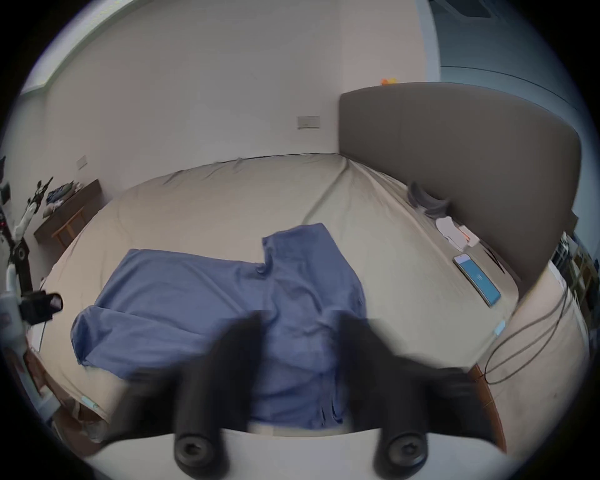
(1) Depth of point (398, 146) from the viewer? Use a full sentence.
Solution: In this image, the depth of point (398, 146) is roughly 0.681 metres.
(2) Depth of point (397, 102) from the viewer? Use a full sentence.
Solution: In this image, the depth of point (397, 102) is roughly 0.574 metres.
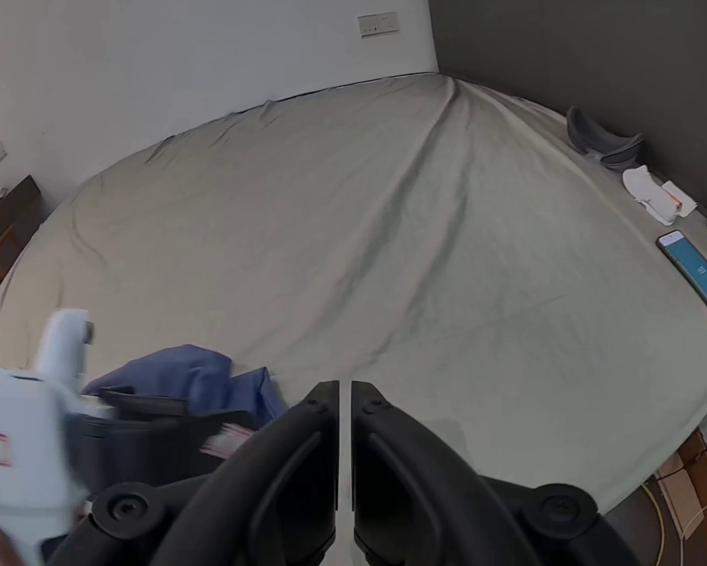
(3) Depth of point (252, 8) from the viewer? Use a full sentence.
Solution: In this image, the depth of point (252, 8) is roughly 0.847 metres.
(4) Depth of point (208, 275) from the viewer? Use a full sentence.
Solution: In this image, the depth of point (208, 275) is roughly 0.413 metres.
